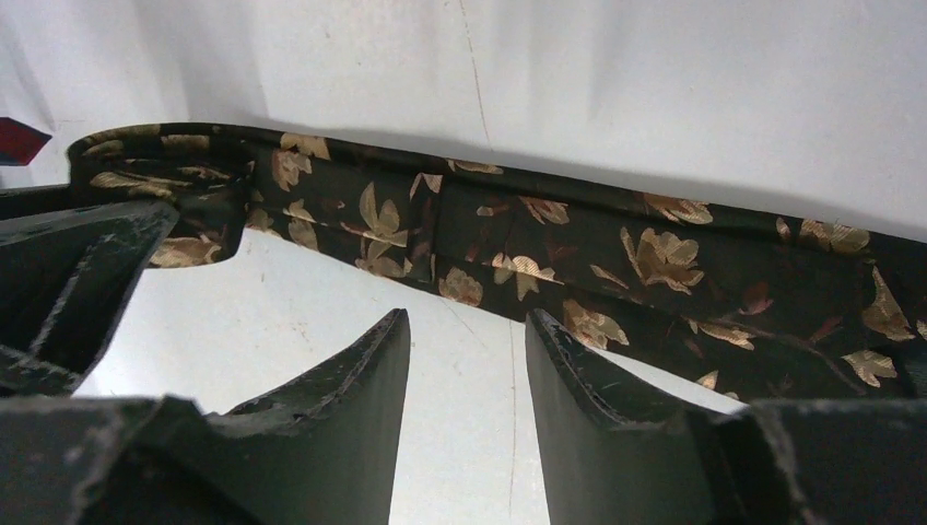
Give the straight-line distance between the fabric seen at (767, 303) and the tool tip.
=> 10.8 cm away.
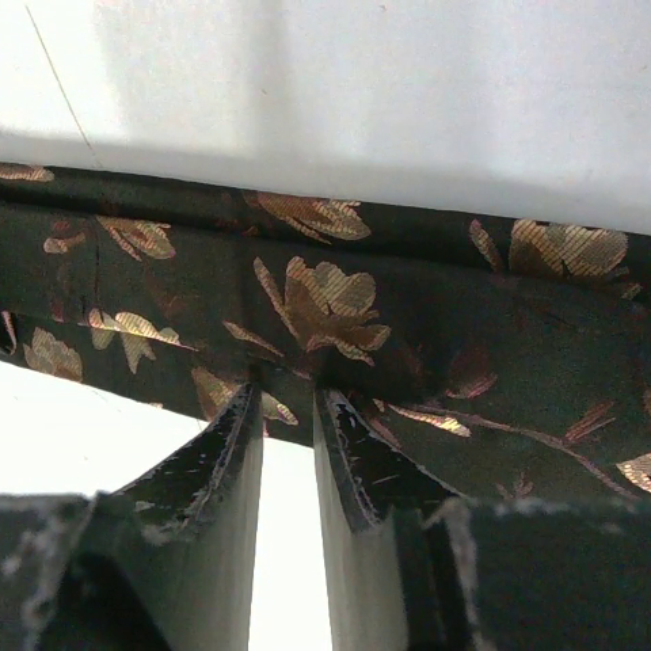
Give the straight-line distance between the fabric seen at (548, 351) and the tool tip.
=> 6.5 cm away.
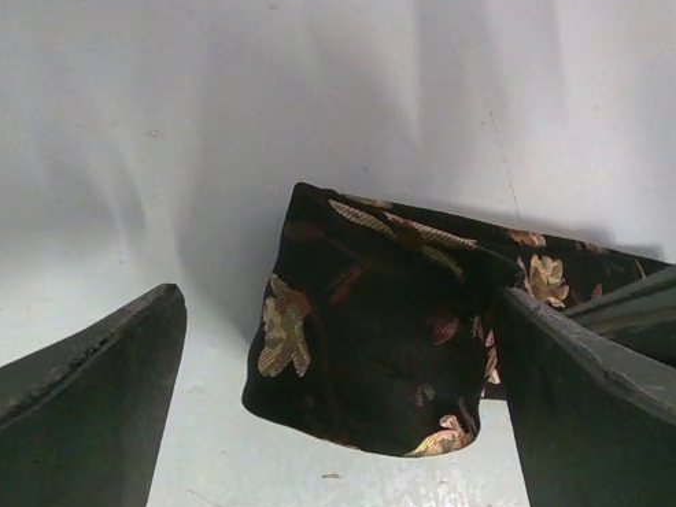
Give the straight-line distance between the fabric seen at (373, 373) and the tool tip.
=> 2.1 cm away.
